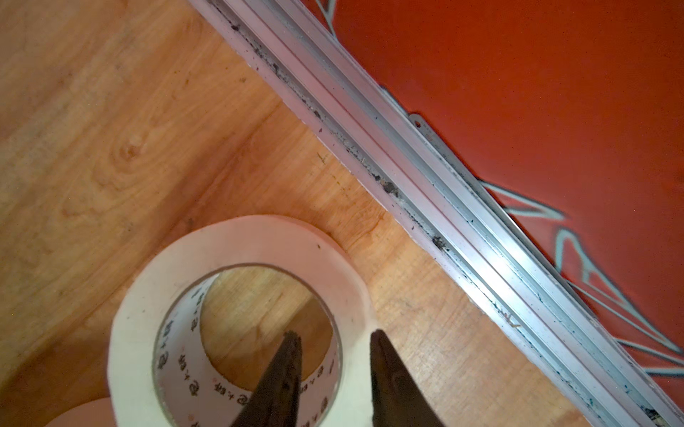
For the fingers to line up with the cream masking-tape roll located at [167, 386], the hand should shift 2.9 inches left.
